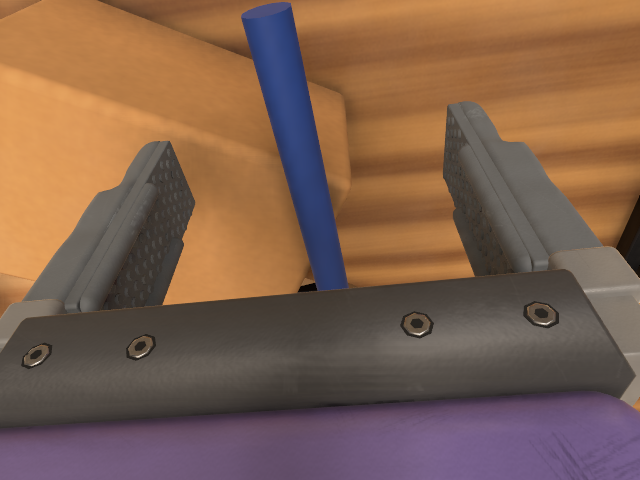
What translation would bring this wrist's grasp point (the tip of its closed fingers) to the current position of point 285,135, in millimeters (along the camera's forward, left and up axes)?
(-5, 9, 7)

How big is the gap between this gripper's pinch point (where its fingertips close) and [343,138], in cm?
6.2

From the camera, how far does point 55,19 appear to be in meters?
0.186

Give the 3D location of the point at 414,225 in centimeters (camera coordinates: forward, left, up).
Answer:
(32.2, -7.3, 1.1)

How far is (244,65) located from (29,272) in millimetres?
157

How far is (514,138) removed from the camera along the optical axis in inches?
10.71

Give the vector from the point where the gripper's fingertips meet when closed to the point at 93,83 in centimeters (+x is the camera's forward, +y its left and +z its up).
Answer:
(1.1, 8.5, 3.1)

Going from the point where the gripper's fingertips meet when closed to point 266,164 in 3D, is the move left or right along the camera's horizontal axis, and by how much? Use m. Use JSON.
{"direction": "left", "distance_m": 0.019}

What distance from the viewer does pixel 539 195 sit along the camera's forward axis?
0.310 ft

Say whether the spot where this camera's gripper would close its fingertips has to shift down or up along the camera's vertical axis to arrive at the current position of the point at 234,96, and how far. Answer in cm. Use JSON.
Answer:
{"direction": "up", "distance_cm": 3.8}

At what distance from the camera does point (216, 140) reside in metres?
0.167

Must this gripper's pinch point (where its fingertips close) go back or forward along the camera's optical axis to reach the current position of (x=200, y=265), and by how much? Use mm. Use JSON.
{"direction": "forward", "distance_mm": 61}

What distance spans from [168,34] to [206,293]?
13.9 cm

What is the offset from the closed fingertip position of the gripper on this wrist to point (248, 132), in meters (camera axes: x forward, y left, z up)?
(0.027, 0.027, 0.016)

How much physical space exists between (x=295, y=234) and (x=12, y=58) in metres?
0.128

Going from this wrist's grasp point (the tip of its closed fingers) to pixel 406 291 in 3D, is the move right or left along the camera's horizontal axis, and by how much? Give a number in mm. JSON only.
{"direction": "right", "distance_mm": 17}

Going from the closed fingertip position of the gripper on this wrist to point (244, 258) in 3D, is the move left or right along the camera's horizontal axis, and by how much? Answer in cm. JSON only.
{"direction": "left", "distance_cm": 3.4}

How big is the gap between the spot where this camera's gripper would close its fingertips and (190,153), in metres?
0.052

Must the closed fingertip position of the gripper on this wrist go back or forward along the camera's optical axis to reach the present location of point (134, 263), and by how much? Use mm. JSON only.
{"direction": "back", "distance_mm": 36}

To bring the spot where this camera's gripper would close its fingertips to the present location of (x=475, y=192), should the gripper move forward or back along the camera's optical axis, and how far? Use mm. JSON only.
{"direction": "back", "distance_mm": 45}
